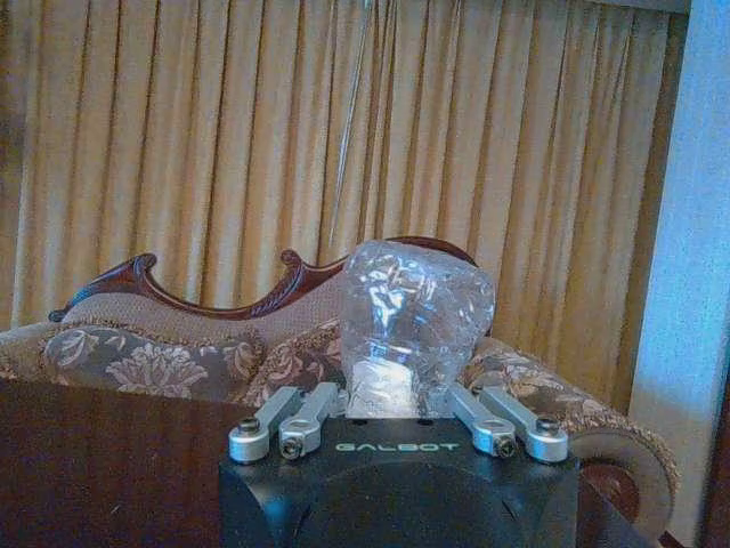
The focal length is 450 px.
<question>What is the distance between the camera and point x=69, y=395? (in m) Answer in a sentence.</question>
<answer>In this image, the depth of point x=69, y=395 is roughly 0.55 meters.</answer>
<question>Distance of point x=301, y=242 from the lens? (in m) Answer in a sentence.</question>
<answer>Seen from the camera, point x=301, y=242 lies at a depth of 2.24 meters.</answer>
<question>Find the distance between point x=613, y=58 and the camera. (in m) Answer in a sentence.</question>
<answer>From where the picture was taken, point x=613, y=58 is about 2.26 meters away.</answer>
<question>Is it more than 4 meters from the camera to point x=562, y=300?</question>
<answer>No</answer>
